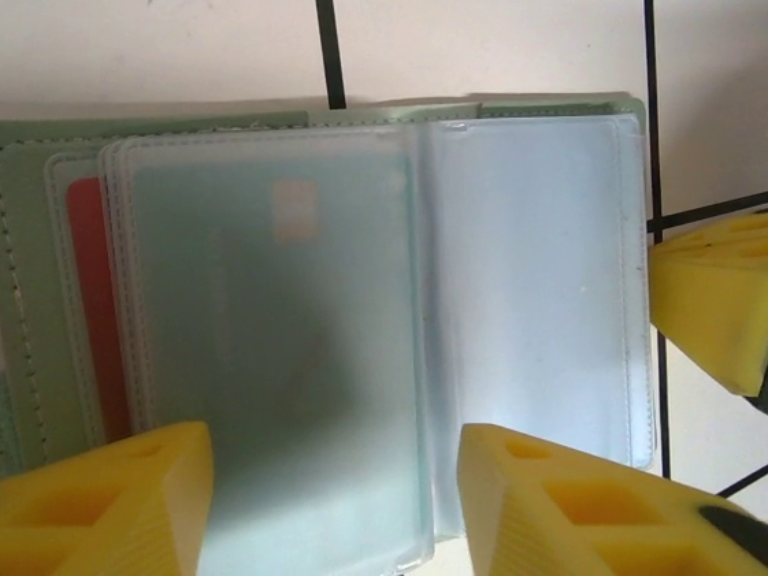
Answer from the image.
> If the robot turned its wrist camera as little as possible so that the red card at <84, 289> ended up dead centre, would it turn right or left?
left
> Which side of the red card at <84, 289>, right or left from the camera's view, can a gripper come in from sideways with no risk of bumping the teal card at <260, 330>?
left
